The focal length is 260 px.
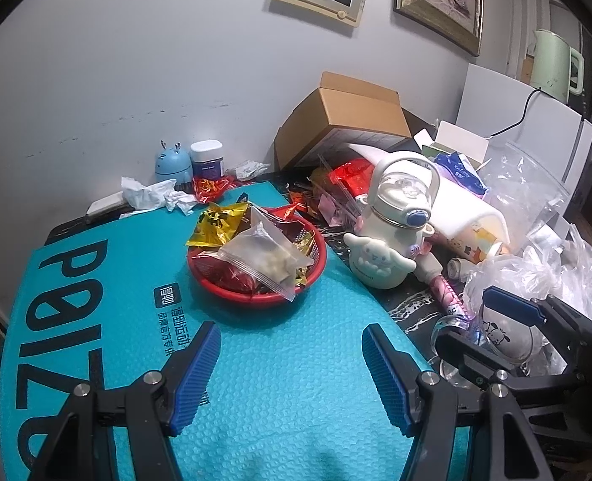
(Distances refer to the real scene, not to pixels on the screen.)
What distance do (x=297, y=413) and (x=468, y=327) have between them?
20.3cm

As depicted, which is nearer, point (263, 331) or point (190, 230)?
point (263, 331)

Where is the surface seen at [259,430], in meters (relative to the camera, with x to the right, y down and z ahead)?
(-0.035, 0.185, 0.201)

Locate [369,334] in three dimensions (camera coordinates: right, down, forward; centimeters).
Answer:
(3.3, 4.1, 10.5)

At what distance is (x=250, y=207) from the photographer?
30.6cm

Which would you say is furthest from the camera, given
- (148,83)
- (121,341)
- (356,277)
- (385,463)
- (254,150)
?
(254,150)

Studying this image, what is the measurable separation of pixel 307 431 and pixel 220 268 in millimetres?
196

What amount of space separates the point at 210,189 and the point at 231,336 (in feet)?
1.018

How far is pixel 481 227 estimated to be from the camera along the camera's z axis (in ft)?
1.229

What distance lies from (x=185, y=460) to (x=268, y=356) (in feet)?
0.498

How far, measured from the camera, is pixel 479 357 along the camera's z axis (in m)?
0.103

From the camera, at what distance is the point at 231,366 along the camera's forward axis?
0.255 m

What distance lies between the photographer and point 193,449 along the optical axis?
0.173 meters

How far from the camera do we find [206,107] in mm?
497

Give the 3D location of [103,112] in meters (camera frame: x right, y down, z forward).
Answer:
(-0.398, -0.279, 0.382)

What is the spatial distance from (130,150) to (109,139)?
0.191 feet

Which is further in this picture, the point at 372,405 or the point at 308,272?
the point at 308,272

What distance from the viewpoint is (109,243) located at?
1.271ft

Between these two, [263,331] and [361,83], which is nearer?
[263,331]

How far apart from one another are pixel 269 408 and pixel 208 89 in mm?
586

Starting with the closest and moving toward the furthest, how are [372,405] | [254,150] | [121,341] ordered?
[372,405] < [121,341] < [254,150]

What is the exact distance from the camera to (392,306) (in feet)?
1.137

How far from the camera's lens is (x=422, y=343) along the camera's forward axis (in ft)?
0.972
